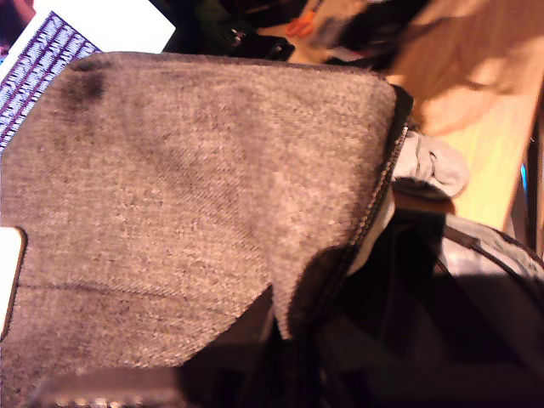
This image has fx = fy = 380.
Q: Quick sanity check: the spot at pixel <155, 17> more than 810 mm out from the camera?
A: No
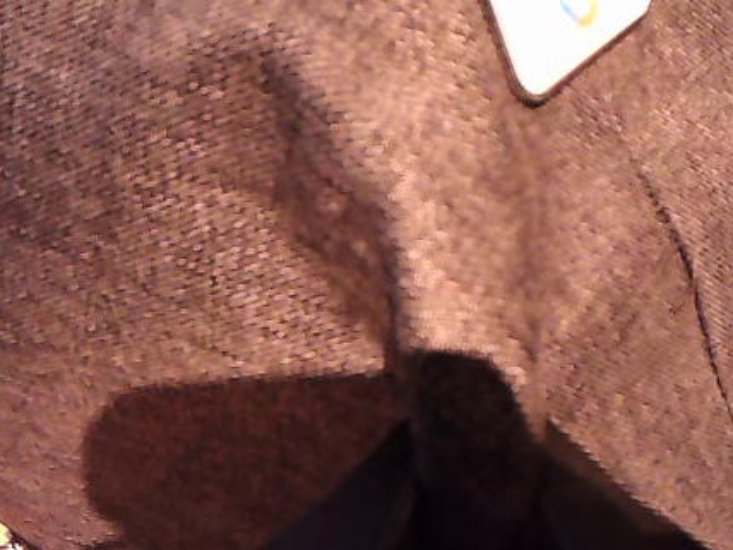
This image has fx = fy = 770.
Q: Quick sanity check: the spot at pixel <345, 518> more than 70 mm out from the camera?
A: Yes
